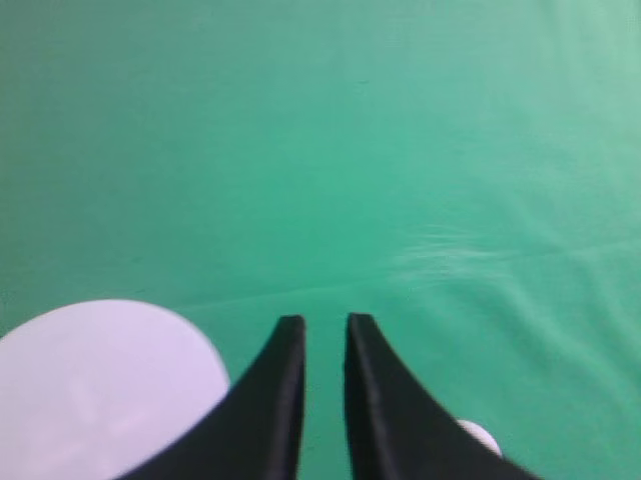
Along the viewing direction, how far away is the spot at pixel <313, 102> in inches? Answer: About 10.7 in.
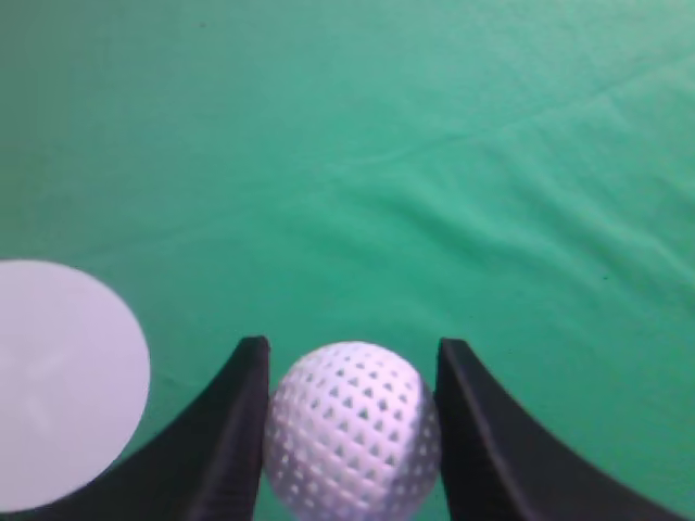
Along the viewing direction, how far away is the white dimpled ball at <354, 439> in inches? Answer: About 3.8 in.
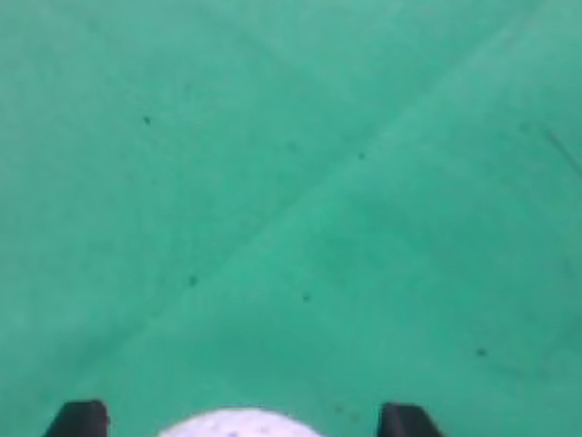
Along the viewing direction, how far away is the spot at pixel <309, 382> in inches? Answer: About 5.8 in.
